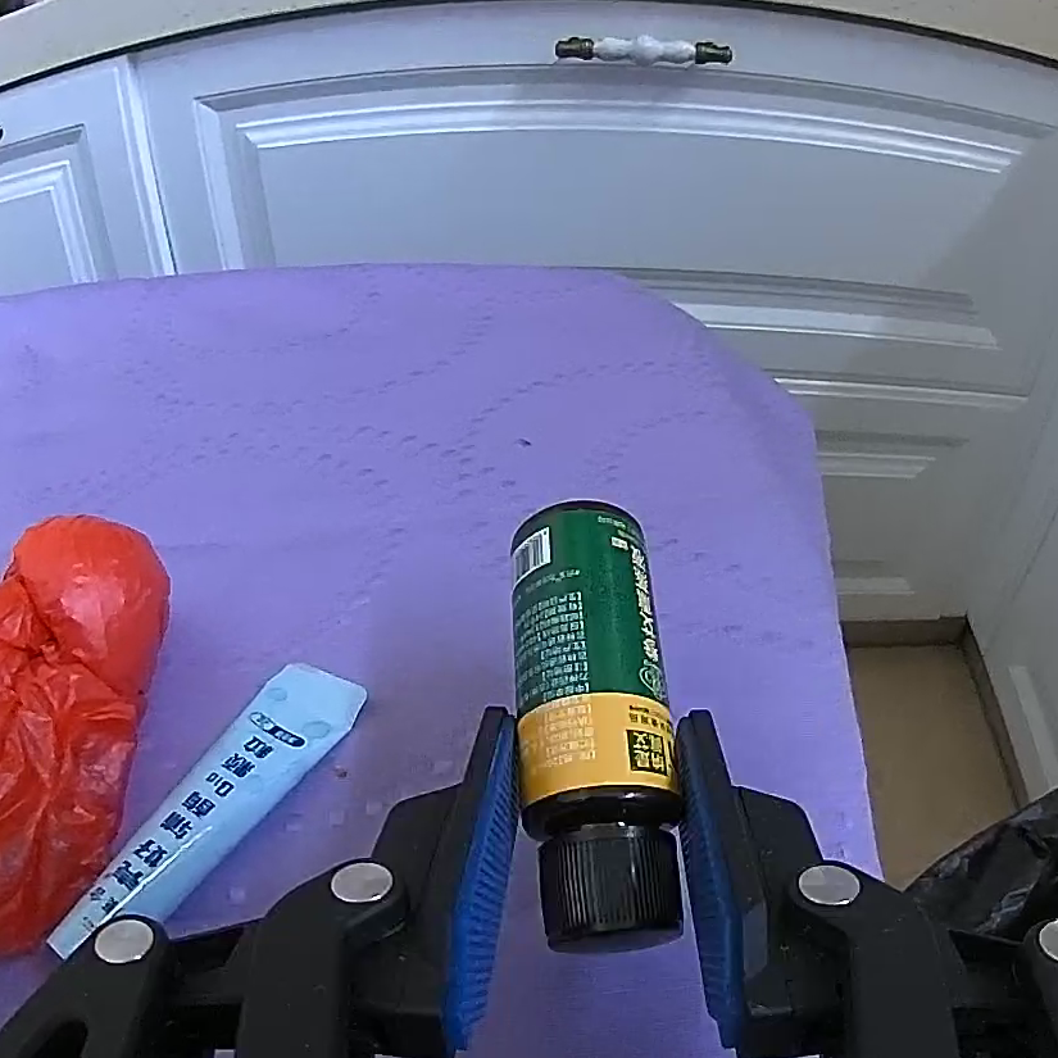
Prompt: Let's figure out how wide the green can seen at (600, 791) is. (Unit: centimeters) Tell me briefly.
Response: The green can seen at (600, 791): about 2.2 centimetres.

Prompt: Which is closer to where the photo was taken from, the pale blue packet seen at (309, 705) or the large red plastic bag seen at (9, 821)? Tell me briefly.
Response: The large red plastic bag is in front.

Prompt: Looking at this photo, what's the depth of the green can seen at (600, 791) (centimeters)? Tell me briefly.
Response: 10.3 centimetres.

Prompt: Calculate the distance from the green can seen at (600, 791) to the large red plastic bag seen at (9, 821). (Unit: centimeters) Tell me briefly.
Response: That's roughly 10.8 centimetres.

